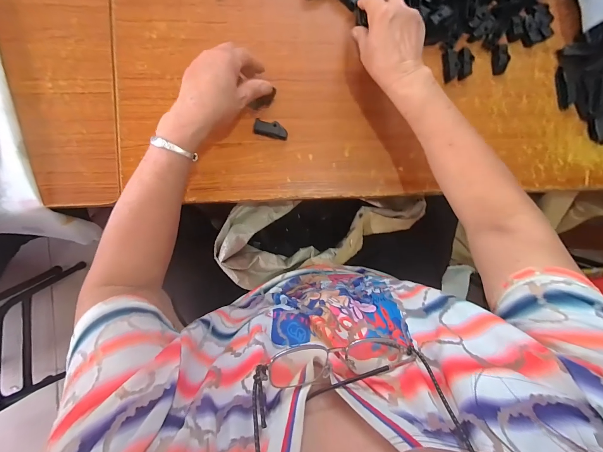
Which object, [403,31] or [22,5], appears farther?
[22,5]

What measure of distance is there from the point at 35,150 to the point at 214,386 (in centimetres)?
40.9

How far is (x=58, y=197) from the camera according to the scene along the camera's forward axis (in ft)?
1.335

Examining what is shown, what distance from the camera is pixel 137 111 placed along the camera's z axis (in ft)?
1.354

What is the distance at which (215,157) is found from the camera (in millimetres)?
428

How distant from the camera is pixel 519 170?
0.477 meters

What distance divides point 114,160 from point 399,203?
0.501 m

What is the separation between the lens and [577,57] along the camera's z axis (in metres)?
0.459

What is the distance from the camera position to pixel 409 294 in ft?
1.099

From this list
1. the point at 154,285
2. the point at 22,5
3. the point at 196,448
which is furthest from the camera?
the point at 22,5

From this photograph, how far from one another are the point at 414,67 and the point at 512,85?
0.237 meters

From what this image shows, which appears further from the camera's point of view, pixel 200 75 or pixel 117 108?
pixel 117 108

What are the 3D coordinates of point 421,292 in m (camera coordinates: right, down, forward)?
(0.136, 0.076, 0.326)

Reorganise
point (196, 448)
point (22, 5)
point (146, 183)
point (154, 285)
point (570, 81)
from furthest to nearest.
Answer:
point (570, 81)
point (22, 5)
point (154, 285)
point (146, 183)
point (196, 448)

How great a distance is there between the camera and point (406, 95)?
361mm

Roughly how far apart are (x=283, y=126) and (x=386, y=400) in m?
0.365

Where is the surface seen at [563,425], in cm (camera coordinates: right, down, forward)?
(15.8, 12.1, 17.4)

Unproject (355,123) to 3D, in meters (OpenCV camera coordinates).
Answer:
(0.084, -0.158, 0.444)

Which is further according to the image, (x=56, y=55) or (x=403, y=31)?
(x=56, y=55)

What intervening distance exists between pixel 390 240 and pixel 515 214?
0.265m

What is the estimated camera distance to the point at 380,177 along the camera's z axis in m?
0.448

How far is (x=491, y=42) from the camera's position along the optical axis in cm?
45.9

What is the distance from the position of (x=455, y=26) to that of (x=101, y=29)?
20.62 inches
